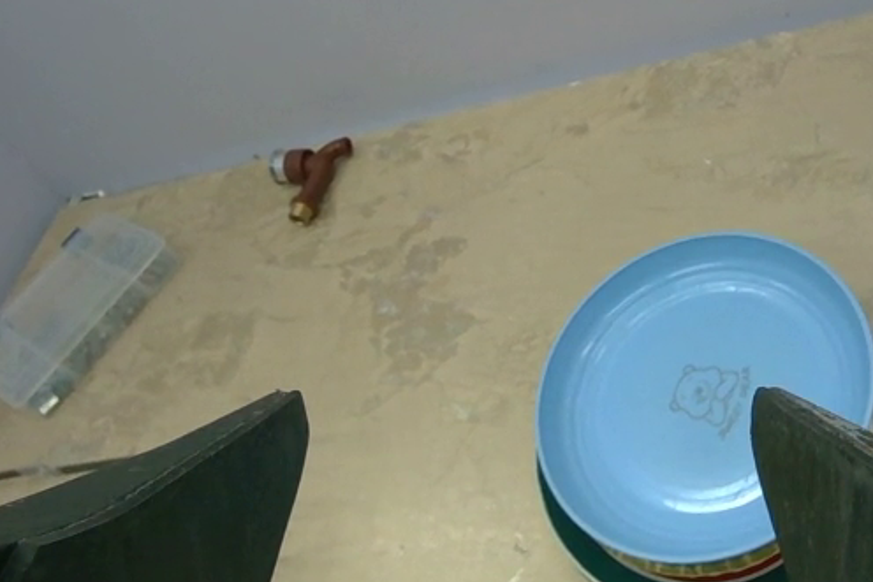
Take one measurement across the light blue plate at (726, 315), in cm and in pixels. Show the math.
Real span ≈ 19.7 cm
Edge pixels: (588, 531), (812, 255)
Apparent span = √((812 - 588)² + (531 - 255)²) = 355 px
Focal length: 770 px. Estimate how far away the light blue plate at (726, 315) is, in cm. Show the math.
Distance = focal length · real span / apparent span = 770 · 19.7 / 355 = 42.7 cm
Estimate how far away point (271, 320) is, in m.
0.70
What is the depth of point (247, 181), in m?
0.86
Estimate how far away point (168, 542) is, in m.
0.09
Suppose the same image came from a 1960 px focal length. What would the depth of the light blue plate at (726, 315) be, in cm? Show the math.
Distance = focal length · real span / apparent span = 1960 · 19.7 / 355 = 108.8 cm
